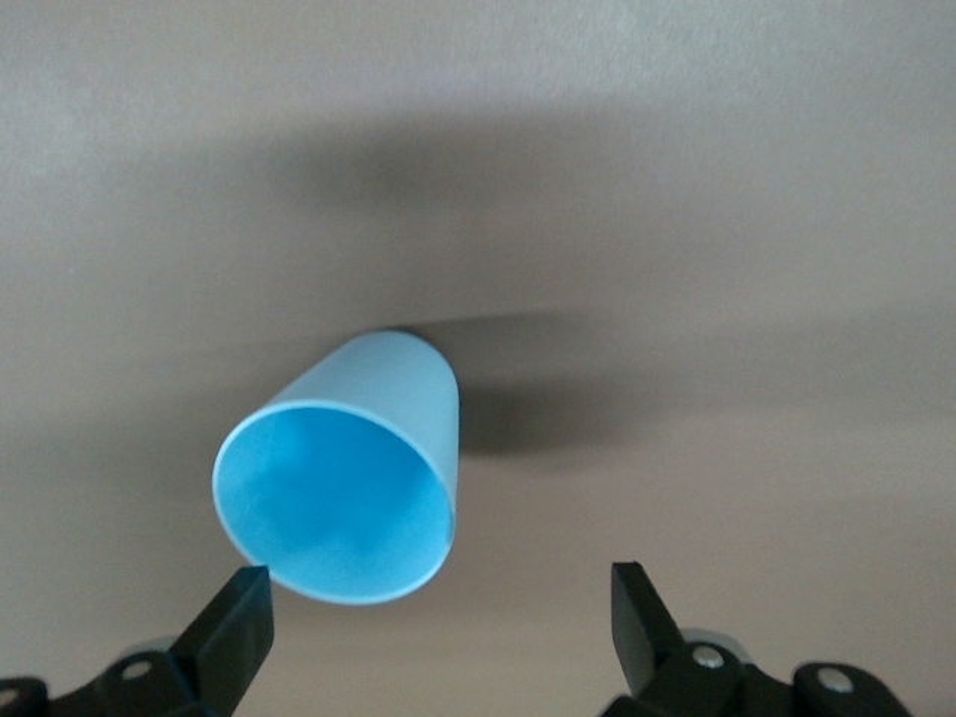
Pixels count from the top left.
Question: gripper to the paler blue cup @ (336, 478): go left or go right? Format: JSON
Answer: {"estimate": "left"}

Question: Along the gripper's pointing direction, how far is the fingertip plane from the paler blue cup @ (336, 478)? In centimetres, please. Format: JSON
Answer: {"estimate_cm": 6.8}

